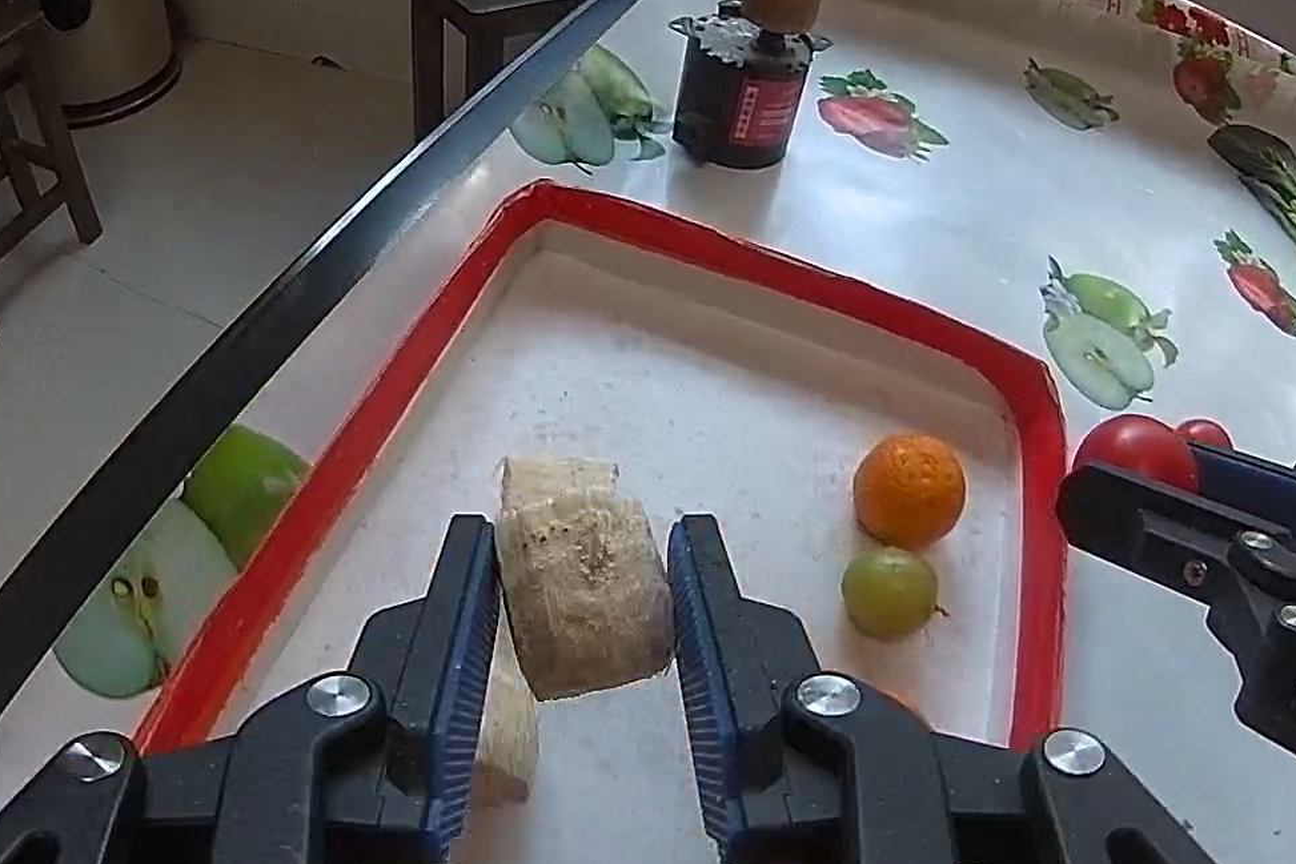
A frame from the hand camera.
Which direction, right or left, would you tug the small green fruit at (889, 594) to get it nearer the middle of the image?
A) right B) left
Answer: B
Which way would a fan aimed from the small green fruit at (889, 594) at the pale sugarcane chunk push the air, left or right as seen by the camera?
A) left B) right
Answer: A
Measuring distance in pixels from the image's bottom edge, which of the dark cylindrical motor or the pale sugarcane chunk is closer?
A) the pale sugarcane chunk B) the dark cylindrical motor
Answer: A
